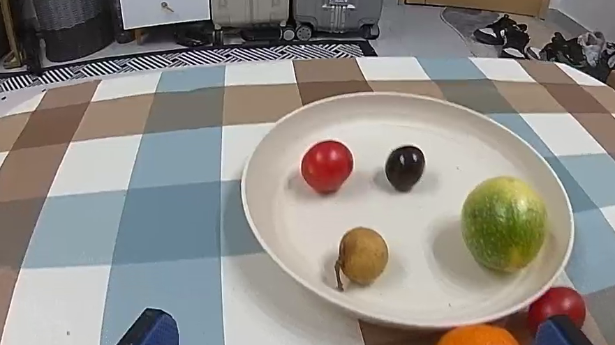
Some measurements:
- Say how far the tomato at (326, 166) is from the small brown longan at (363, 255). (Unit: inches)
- Approx. 2.7 inches.
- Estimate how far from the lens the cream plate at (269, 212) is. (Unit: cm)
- Approx. 24.4 centimeters.
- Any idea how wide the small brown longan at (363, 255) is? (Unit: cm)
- Approx. 2.4 centimeters.
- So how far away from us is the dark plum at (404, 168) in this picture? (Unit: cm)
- Approx. 26.4 centimeters.
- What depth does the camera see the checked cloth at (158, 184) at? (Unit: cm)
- Approx. 26.8 centimeters.
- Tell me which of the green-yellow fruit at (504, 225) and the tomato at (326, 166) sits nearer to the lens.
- The green-yellow fruit.
